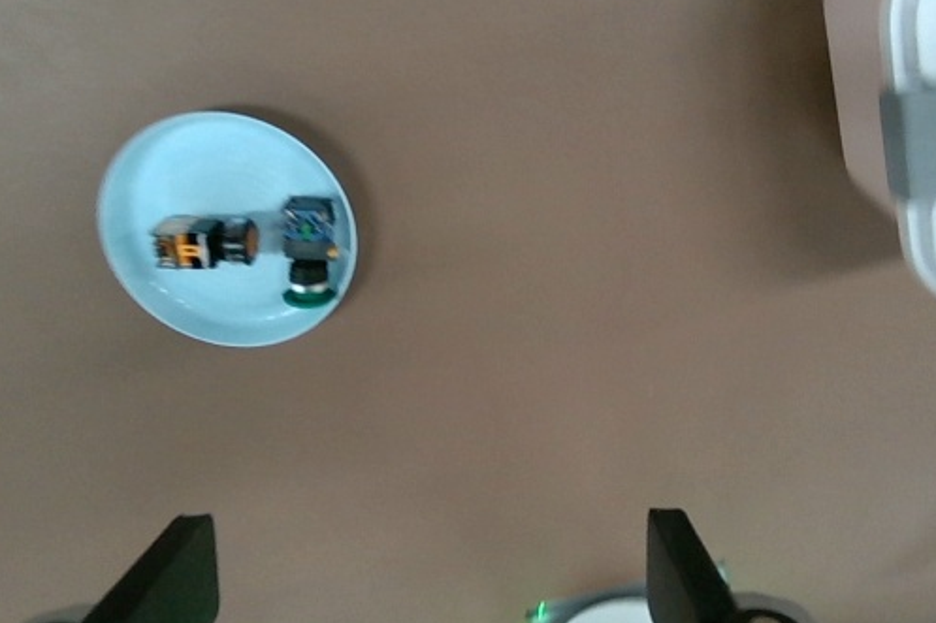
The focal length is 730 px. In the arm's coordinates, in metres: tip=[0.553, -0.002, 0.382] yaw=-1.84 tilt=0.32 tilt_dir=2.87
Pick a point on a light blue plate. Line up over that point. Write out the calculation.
Light blue plate: at (198, 164)
Where the gripper would land: (466, 118)
Gap right in the image ≈ -0.197 m
Gap up in the image ≈ -0.030 m
Image right, in the arm's axes = (cos(yaw), sin(yaw)) = (cos(-1.84), sin(-1.84)) = (-0.266, -0.964)
Image up, in the arm's axes = (-sin(yaw), cos(yaw)) = (0.964, -0.266)
Move = gap right × image right + gap up × image up = -0.197 × (-0.266, -0.964) + (-0.030) × (0.964, -0.266) = (0.023, 0.198) m
New position = tip + move = (0.553, -0.002) + (0.023, 0.198) = (0.576, 0.196) m
Length of the move = √(0.023² + 0.198²) = 0.199 m
Lined up to begin with (within 0.02 m)? 0.199 ≥ 0.02, so no
